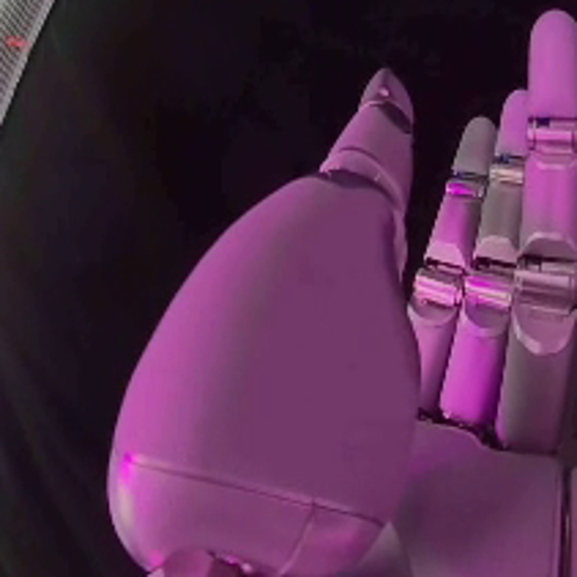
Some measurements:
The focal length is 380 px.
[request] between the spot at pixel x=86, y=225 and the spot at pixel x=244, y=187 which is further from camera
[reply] The spot at pixel x=86, y=225.
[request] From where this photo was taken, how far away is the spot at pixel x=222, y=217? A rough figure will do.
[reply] 0.63 metres.
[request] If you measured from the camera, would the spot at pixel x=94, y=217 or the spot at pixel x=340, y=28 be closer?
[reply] The spot at pixel x=340, y=28.
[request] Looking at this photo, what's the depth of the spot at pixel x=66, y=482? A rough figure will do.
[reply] 0.74 metres.
